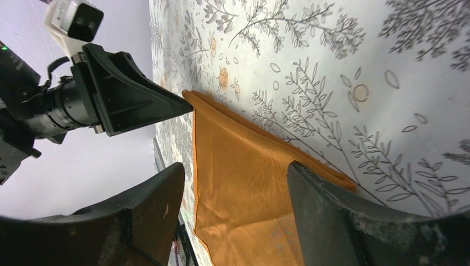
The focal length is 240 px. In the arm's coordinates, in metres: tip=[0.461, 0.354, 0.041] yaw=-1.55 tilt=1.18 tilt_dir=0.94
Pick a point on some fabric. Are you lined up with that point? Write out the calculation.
Fabric: pixel (245, 229)
Spot straight below the gripper: (275, 157)
Offset right in the image ≈ -0.046 m
Offset up in the image ≈ -0.091 m
Image right, in the arm's axes = (cos(yaw), sin(yaw)) = (cos(-1.55), sin(-1.55)) = (0.021, -1.000)
Image up, in the arm's axes = (-sin(yaw), cos(yaw)) = (1.000, 0.021)
Move = offset right × image right + offset up × image up = -0.046 × (0.021, -1.000) + (-0.091) × (1.000, 0.021) = (-0.092, 0.044) m
Target = tip + move = (0.461, 0.354) + (-0.092, 0.044) = (0.369, 0.398) m
Length of the move = √((-0.092)² + 0.044²) = 0.102 m
Lined up (within 0.02 m)? 0.102 ≥ 0.02, so no
